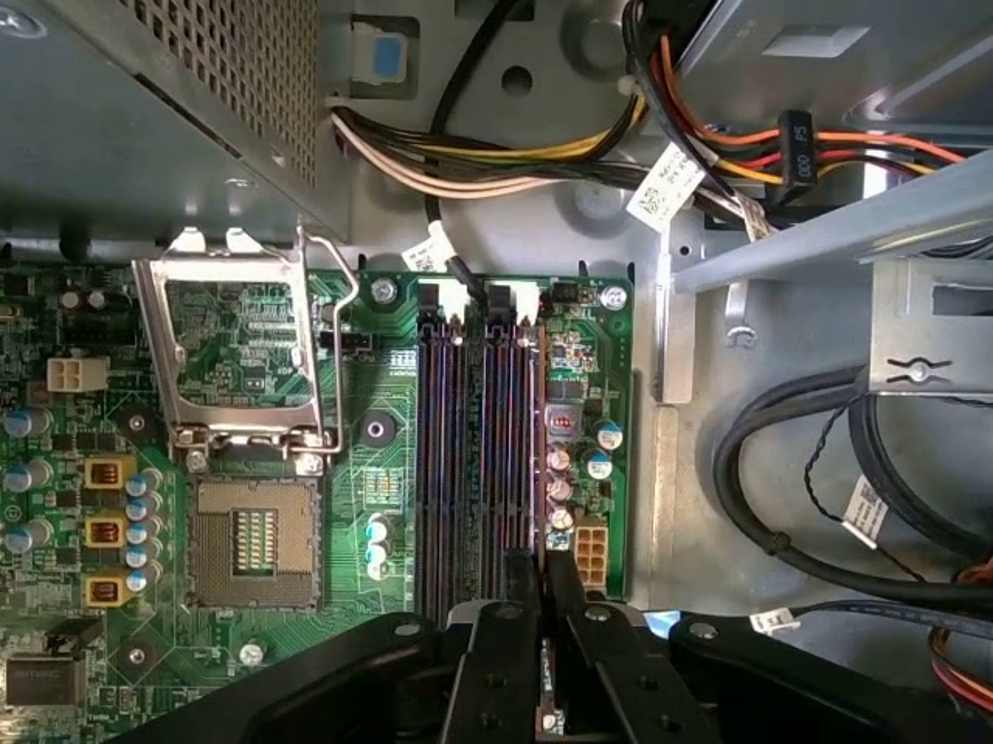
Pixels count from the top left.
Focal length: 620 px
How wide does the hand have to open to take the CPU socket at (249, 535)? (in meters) 0.041 meters
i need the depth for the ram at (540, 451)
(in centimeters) 18.9 centimeters
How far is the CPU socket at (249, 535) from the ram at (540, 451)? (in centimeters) 9.6 centimeters
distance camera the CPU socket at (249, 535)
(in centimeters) 19.4 centimeters
